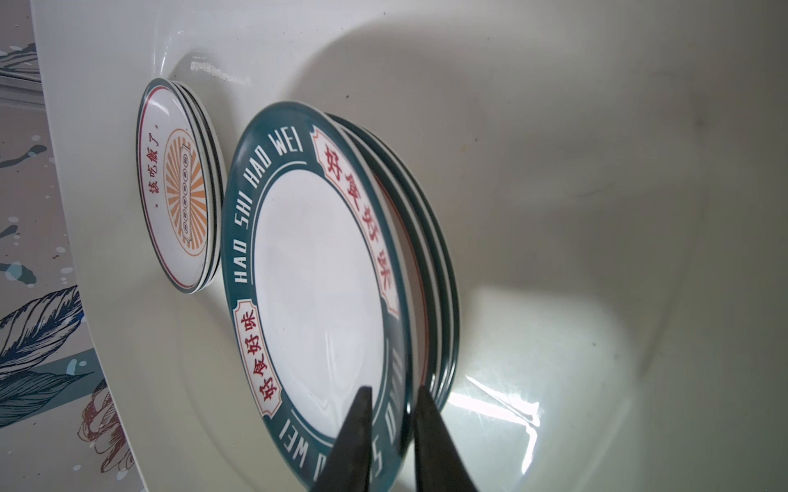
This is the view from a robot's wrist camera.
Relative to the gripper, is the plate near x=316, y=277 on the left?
Yes

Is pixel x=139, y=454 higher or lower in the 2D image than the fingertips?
In the 2D image, pixel x=139, y=454 appears lower than the fingertips.

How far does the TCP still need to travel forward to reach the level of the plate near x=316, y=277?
7.0 centimeters or so.

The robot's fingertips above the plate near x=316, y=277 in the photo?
No.

